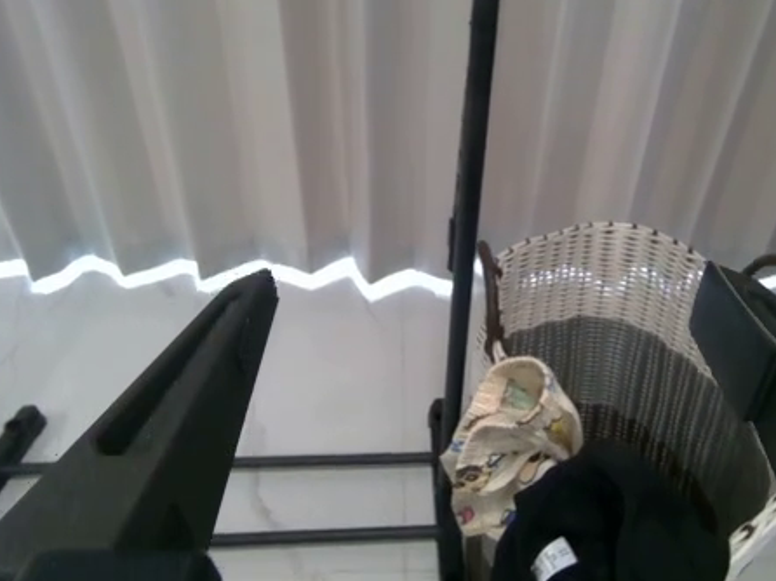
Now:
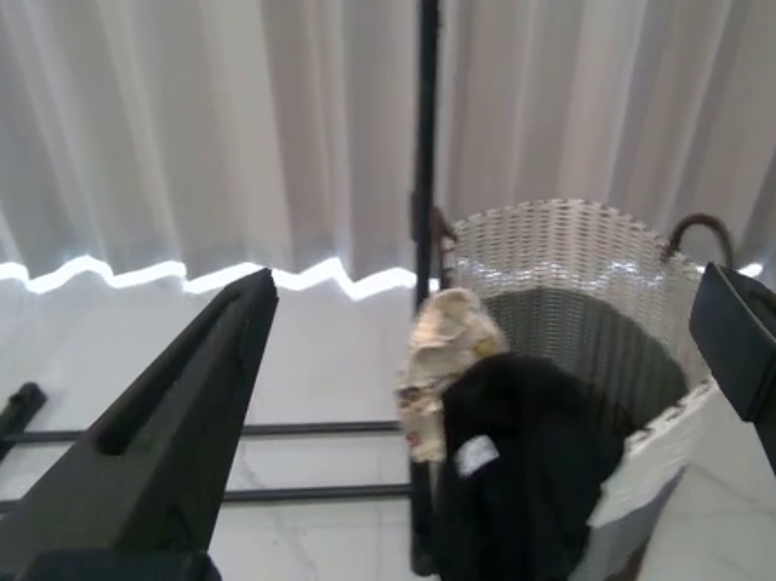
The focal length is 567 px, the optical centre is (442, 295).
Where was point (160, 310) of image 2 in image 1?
[167, 319]
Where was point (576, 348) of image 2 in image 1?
[617, 381]
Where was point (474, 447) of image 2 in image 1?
[551, 551]
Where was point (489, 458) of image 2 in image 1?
[567, 563]
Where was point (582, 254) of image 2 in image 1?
[626, 281]
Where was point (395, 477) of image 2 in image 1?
[421, 517]
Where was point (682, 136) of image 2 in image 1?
[723, 146]
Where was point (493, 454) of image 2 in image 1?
[571, 559]
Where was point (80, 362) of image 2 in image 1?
[83, 381]
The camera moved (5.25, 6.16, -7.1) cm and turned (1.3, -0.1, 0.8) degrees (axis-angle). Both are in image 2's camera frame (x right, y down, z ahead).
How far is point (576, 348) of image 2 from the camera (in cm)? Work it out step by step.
Same point in image 1: (617, 381)
Lens distortion: small
Corrected for the turn = (617, 381) rotated by (-1.3, 0.1, -0.8) degrees = (620, 392)
Parallax in x = 620 − 576 = 44 px
Pixels from centre = 620 − 442 = 178 px
Depth = (focal length × move right − pixels from centre × move ahead) / parallax = (567 × 5.25 − 178 × (-7.1)) / 44 = (2976.75 − (-1263.8)) / 44 = 4240.55 / 44 = 96.4 cm
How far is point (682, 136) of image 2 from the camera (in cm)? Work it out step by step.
Same point in image 1: (723, 146)
Lens distortion: small
Corrected for the turn = (723, 146) rotated by (-1.3, 0.1, -0.8) degrees = (721, 156)
Parallax in x = 721 − 682 = 39 px
Pixels from centre = 721 − 442 = 279 px
Depth = (focal length × move right − pixels from centre × move ahead) / parallax = (567 × 5.25 − 279 × (-7.1)) / 39 = (2976.75 − (-1980.9)) / 39 = 4957.65 / 39 = 127.1 cm
